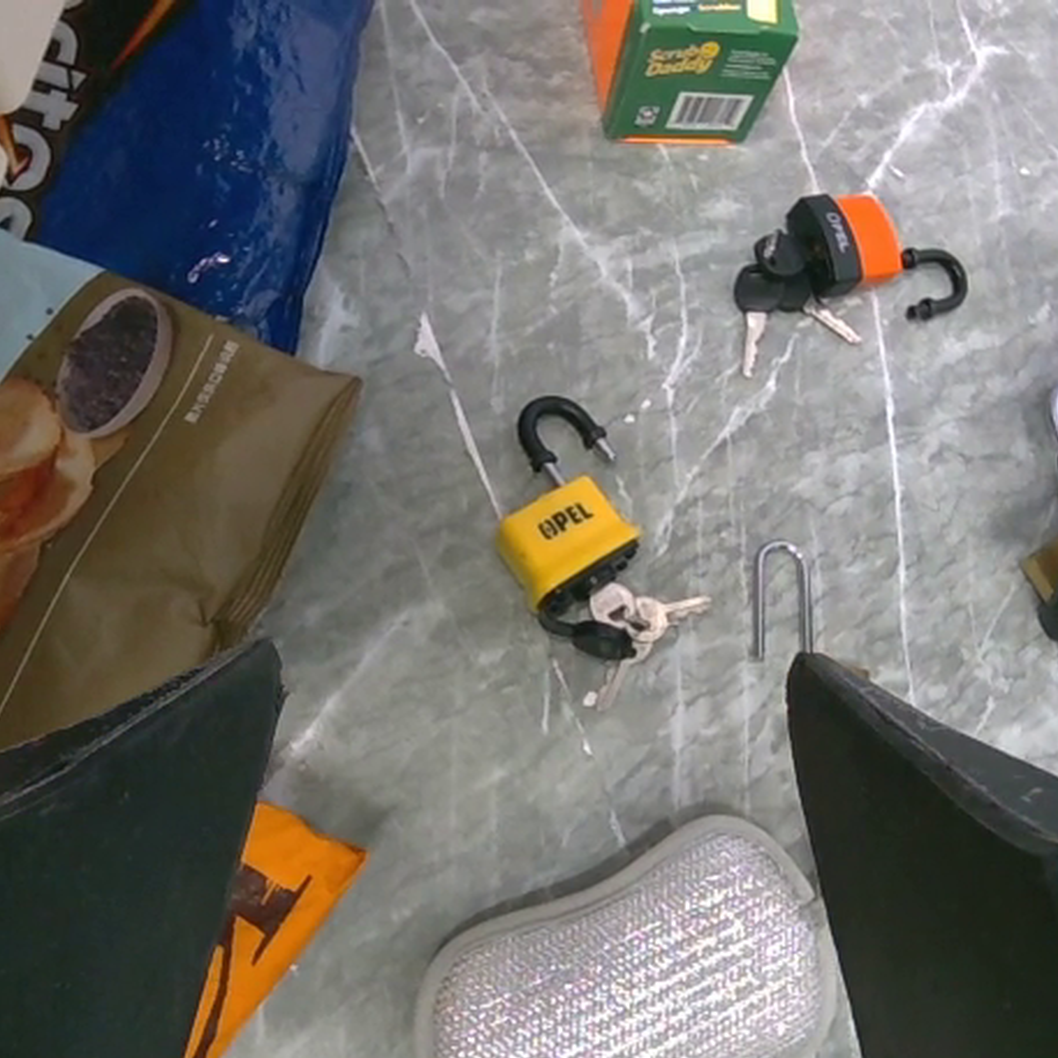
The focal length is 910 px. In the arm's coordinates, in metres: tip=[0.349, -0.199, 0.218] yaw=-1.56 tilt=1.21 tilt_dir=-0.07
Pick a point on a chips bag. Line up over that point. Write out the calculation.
Chips bag: at (38, 510)
Where the gripper would land: (436, 774)
Error right in the picture: about -0.130 m
Error up in the picture: about 0.068 m
Picture right, in the arm's axes = (cos(yaw), sin(yaw)) = (cos(-1.56), sin(-1.56)) = (0.011, -1.000)
Picture up, in the arm's axes = (-sin(yaw), cos(yaw)) = (1.000, 0.011)
Move = error right * picture right + error up * picture up = -0.130 * (0.011, -1.000) + 0.068 * (1.000, 0.011) = (0.067, 0.131) m
Target = tip + move = (0.349, -0.199) + (0.067, 0.131) = (0.416, -0.068) m
Length of the move = sqrt(0.067^2 + 0.131^2) = 0.147 m
Lined up to begin with (within 0.02 m)? 0.147 >= 0.02, so no
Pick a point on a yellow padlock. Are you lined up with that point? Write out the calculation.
Yellow padlock: at (570, 545)
Where the gripper would land: (436, 774)
Error right in the picture: about 0.043 m
Error up in the picture: about 0.083 m
Picture right, in the arm's axes = (cos(yaw), sin(yaw)) = (cos(-1.56), sin(-1.56)) = (0.011, -1.000)
Picture up, in the arm's axes = (-sin(yaw), cos(yaw)) = (1.000, 0.011)
Move = error right * picture right + error up * picture up = 0.043 * (0.011, -1.000) + 0.083 * (1.000, 0.011) = (0.083, -0.042) m
Target = tip + move = (0.349, -0.199) + (0.083, -0.042) = (0.432, -0.241) m
Length of the move = sqrt(0.083^2 + (-0.042)^2) = 0.093 m
Lined up (within 0.02 m)? 0.093 >= 0.02, so no
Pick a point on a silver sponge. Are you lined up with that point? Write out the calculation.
Silver sponge: at (628, 973)
Where the gripper would land: (436, 774)
Error right in the picture: about 0.070 m
Error up in the picture: about -0.068 m
Picture right, in the arm's axes = (cos(yaw), sin(yaw)) = (cos(-1.56), sin(-1.56)) = (0.011, -1.000)
Picture up, in the arm's axes = (-sin(yaw), cos(yaw)) = (1.000, 0.011)
Move = error right * picture right + error up * picture up = 0.070 * (0.011, -1.000) + (-0.068) * (1.000, 0.011) = (-0.067, -0.071) m
Target = tip + move = (0.349, -0.199) + (-0.067, -0.071) = (0.282, -0.270) m
Length of the move = sqrt((-0.067)^2 + (-0.071)^2) = 0.098 m
Lined up (within 0.02 m)? 0.098 >= 0.02, so no
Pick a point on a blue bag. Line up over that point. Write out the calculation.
Blue bag: at (223, 142)
Where the gripper would land: (436, 774)
Error right in the picture: about -0.093 m
Error up in the picture: about 0.207 m
Picture right, in the arm's axes = (cos(yaw), sin(yaw)) = (cos(-1.56), sin(-1.56)) = (0.011, -1.000)
Picture up, in the arm's axes = (-sin(yaw), cos(yaw)) = (1.000, 0.011)
Move = error right * picture right + error up * picture up = -0.093 * (0.011, -1.000) + 0.207 * (1.000, 0.011) = (0.206, 0.095) m
Target = tip + move = (0.349, -0.199) + (0.206, 0.095) = (0.555, -0.104) m
Length of the move = sqrt(0.206^2 + 0.095^2) = 0.227 m
Lined up to begin with (within 0.02 m)? 0.227 >= 0.02, so no
